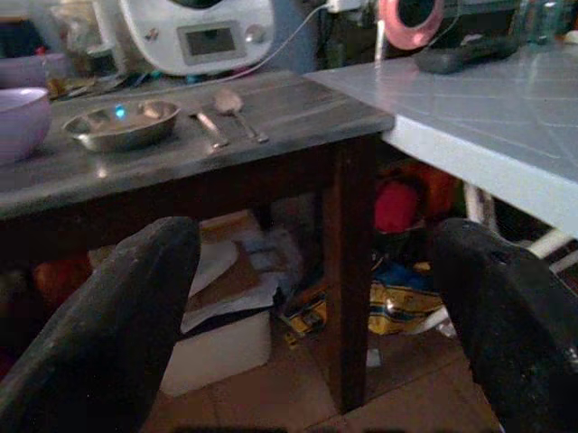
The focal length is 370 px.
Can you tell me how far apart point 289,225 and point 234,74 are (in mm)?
447

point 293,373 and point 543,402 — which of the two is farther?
point 293,373

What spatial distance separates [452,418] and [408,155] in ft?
2.259

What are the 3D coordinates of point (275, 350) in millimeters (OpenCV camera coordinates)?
(-42, 348, 990)

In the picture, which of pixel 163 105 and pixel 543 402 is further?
pixel 163 105

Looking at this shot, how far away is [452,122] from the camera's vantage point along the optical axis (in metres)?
0.397

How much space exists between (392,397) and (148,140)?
0.789 metres

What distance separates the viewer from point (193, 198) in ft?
1.347

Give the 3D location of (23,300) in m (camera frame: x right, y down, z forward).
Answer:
(-0.650, 0.190, 0.880)

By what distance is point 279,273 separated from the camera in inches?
35.66

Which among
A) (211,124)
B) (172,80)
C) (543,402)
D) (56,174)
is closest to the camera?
(543,402)

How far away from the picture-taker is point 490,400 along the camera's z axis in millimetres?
75

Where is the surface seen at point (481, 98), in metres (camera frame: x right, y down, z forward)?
(0.237, -0.154, 0.447)

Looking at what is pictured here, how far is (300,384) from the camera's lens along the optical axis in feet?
2.974

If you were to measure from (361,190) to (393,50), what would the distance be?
42.4 centimetres

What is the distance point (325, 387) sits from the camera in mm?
895

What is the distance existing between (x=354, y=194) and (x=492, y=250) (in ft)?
1.417

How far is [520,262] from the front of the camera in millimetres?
72

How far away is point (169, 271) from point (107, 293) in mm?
18

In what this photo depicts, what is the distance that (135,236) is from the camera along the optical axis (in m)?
0.081

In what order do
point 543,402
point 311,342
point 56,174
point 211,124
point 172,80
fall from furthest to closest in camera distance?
point 311,342 → point 172,80 → point 211,124 → point 56,174 → point 543,402

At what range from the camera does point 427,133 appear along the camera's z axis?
39.5 centimetres

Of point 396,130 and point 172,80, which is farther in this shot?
point 172,80
